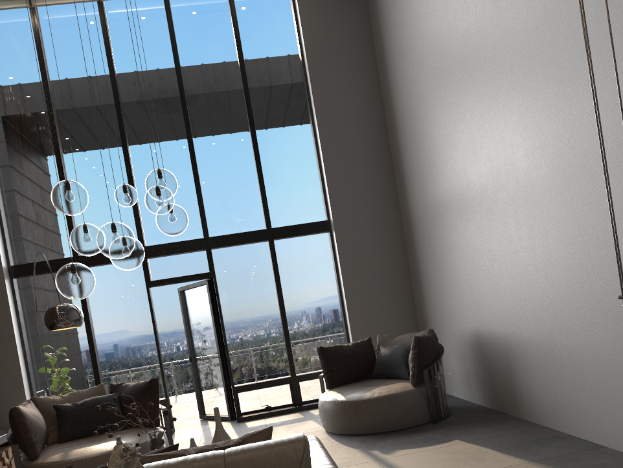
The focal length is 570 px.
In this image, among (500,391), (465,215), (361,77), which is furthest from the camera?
(361,77)

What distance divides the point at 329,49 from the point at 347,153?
4.63 feet

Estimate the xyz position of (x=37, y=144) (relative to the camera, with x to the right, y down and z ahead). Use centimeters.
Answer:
(-360, -115, 777)

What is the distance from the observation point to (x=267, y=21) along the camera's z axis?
8.43 m

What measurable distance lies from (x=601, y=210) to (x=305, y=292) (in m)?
4.69

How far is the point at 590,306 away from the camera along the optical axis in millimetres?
3924

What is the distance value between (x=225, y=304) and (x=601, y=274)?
16.7ft

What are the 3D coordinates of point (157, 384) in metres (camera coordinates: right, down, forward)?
(-1.59, 1.52, 5.65)

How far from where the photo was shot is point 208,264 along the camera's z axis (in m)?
7.69

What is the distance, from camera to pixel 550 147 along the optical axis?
4.28 m

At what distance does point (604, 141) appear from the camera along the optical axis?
3688 millimetres

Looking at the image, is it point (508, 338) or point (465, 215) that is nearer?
point (508, 338)

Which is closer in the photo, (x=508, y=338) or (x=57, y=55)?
(x=508, y=338)

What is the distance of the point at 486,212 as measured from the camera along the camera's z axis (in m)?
5.40

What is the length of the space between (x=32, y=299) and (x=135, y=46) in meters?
3.65

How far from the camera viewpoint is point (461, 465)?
394cm

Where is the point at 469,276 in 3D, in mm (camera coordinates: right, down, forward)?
(1645, 441, 5896)

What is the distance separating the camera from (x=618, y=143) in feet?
11.7

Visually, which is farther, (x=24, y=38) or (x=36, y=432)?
(x=24, y=38)

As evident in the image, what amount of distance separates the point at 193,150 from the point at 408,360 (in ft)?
13.4

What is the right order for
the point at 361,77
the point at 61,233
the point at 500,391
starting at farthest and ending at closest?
the point at 361,77 > the point at 61,233 > the point at 500,391

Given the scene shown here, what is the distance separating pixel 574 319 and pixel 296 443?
9.41ft

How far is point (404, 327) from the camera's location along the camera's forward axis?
25.3 feet
